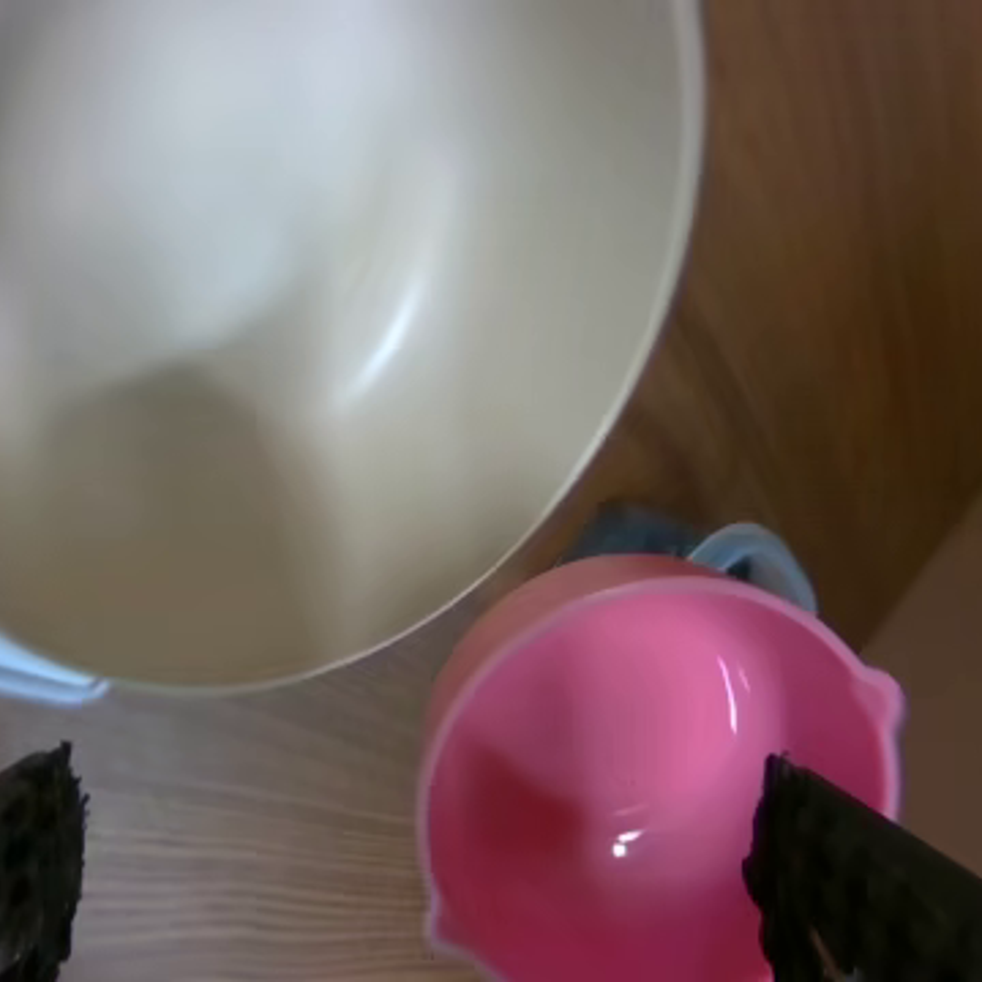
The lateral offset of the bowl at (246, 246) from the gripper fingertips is 4.3 centimeters left.
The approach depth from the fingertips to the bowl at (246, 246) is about 13.8 centimeters.
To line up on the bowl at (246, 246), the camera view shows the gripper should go up.
